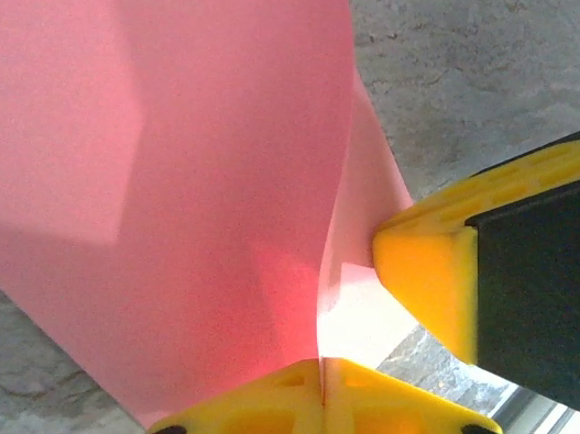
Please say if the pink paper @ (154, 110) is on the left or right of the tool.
left
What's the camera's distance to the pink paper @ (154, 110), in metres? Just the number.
0.090
